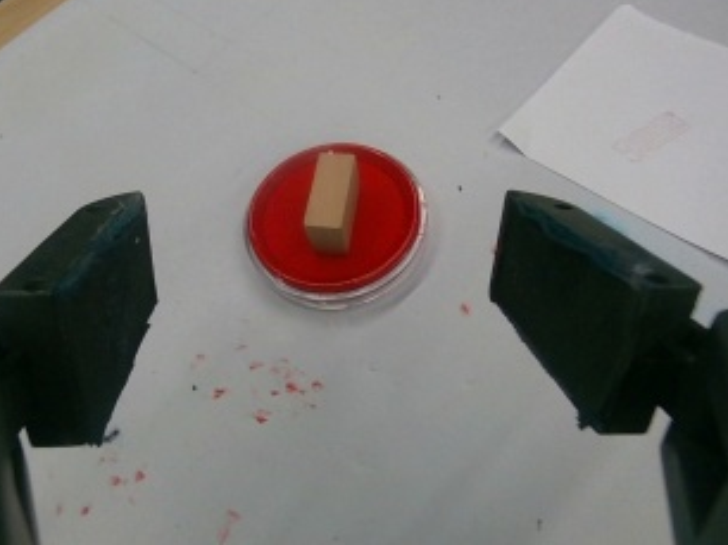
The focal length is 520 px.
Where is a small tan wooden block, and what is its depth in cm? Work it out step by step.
Position in the image: (329, 210)
Endpoints: (323, 250), (341, 152)
Apparent span = √((341 − 323)² + (250 − 152)²) = 100 px
Actual span ≈ 4.0 cm
Depth = focal length × actual span ÷ apparent span = 520 × 4.0 ÷ 100 = 20.8 cm
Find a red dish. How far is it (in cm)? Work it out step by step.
Position in the image: (312, 272)
Endpoints: (248, 218), (422, 218)
Apparent span = 422 − 248 = 174 px
Actual span ≈ 7.6 cm
Depth = focal length × actual span ÷ apparent span = 520 × 7.6 ÷ 174 = 22.7 cm
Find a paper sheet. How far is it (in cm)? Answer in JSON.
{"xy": [662, 117], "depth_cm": 23.0}
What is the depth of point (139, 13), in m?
0.354
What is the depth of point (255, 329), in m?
0.223
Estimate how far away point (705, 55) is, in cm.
24.0
